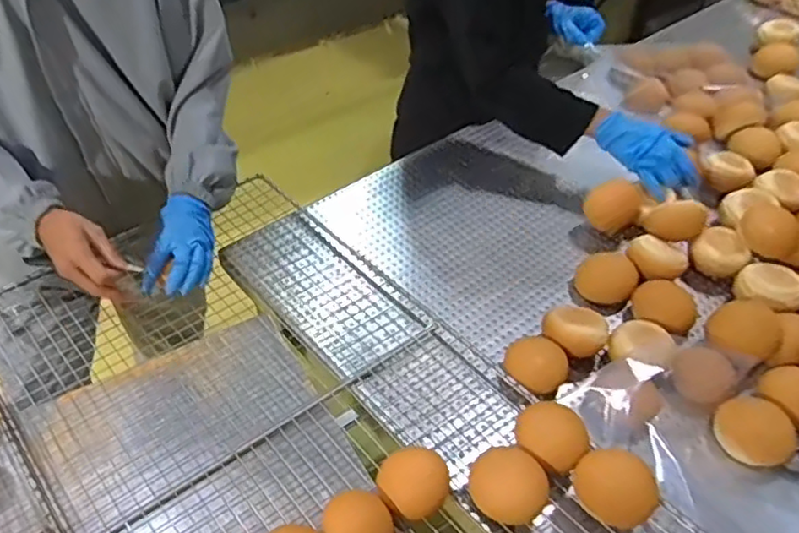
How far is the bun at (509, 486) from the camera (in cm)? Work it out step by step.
Edges: (468, 486), (550, 486)
True span ~ 9.0 cm
Span in pixels = 550 - 468 = 82 px
Focal length ~ 620 px
Distance from the camera = focal length * true span / span in pixels = 620 * 9.0 / 82 = 68.0 cm
